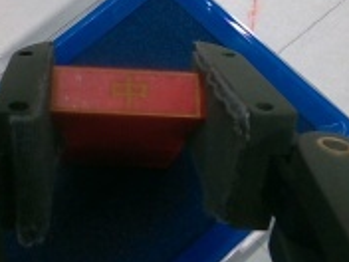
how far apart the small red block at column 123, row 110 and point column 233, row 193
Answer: 0.030 m
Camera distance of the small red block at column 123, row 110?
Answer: 0.098 m
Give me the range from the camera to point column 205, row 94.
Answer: 0.103 m
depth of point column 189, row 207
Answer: 0.124 m
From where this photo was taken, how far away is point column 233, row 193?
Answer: 0.089 m
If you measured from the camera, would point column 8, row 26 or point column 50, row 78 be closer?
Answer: Point column 50, row 78
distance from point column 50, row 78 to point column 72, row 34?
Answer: 0.044 m
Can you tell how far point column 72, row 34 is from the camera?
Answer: 0.134 m
